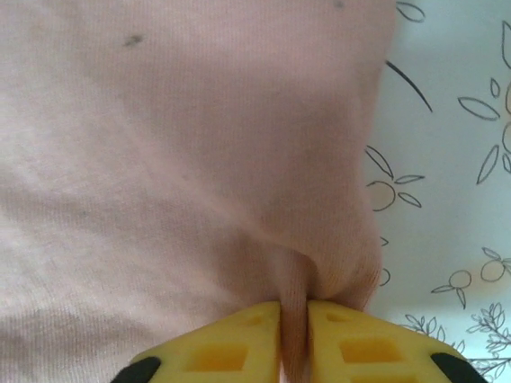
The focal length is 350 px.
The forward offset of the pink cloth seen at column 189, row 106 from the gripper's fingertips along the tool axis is 9 mm.
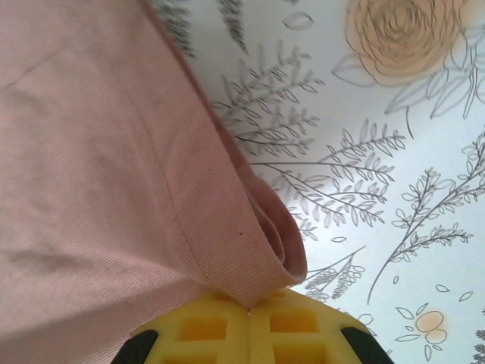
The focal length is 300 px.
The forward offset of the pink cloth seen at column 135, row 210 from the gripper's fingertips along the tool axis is 15 mm.
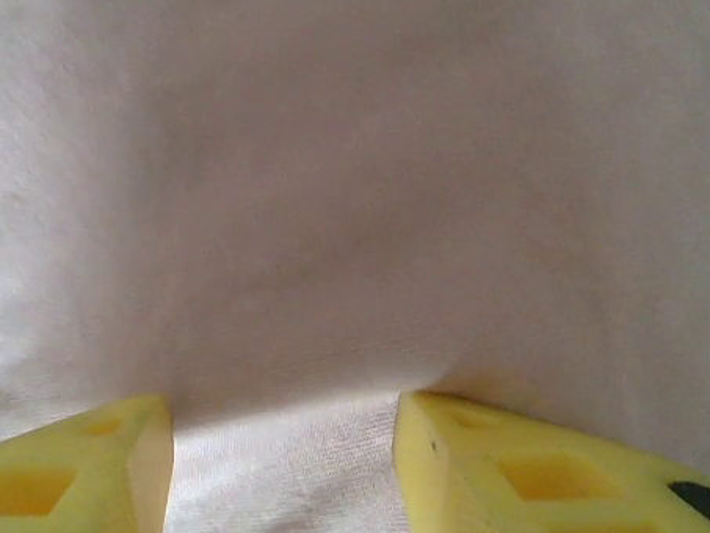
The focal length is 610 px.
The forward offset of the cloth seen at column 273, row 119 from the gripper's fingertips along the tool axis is 18 mm.
